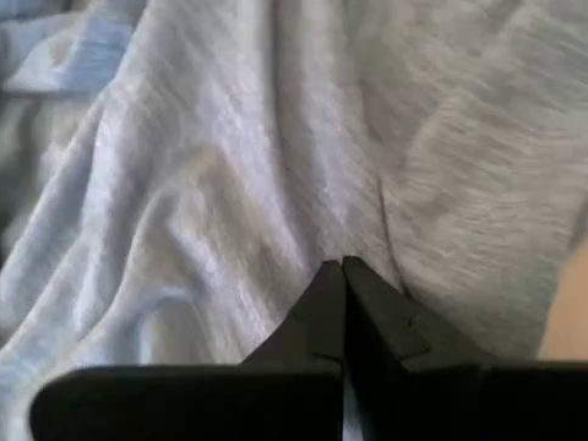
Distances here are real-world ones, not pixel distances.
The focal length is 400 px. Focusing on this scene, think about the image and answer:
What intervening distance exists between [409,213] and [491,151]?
0.087 ft

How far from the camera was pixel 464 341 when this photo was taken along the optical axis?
6.4 cm

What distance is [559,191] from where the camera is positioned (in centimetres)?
9.4

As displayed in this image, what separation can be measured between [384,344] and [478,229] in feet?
0.150

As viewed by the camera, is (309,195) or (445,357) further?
(309,195)

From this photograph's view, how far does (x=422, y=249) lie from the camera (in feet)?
0.318

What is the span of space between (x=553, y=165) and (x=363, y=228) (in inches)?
1.92

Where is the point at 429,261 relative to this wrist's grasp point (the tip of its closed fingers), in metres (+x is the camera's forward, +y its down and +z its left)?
(-0.013, -0.009, -0.020)

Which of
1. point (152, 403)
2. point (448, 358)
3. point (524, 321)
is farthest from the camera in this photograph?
point (524, 321)

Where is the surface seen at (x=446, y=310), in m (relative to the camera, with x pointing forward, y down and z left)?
(0.092, 0.021, -0.036)

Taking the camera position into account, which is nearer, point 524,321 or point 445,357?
point 445,357

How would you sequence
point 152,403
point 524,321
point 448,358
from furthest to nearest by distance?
point 524,321, point 448,358, point 152,403

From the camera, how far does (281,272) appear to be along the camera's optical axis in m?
0.104

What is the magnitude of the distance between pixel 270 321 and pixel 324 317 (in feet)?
0.098

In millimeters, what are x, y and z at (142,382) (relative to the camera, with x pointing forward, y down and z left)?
(34, 14, 13)

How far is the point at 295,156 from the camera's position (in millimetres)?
112

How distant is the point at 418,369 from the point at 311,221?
0.057 metres

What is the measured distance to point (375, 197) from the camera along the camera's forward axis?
0.341 feet

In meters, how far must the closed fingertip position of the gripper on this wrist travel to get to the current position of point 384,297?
0.028

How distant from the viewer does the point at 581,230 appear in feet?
0.301

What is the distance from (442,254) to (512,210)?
2.0cm

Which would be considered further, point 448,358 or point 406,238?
point 406,238

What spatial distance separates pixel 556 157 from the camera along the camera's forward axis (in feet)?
0.314

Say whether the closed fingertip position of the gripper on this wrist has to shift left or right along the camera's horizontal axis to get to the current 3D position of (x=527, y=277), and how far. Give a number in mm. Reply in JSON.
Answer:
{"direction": "right", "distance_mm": 42}

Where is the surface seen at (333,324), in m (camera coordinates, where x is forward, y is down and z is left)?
(0.070, 0.018, -0.007)

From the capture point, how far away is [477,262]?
0.305ft
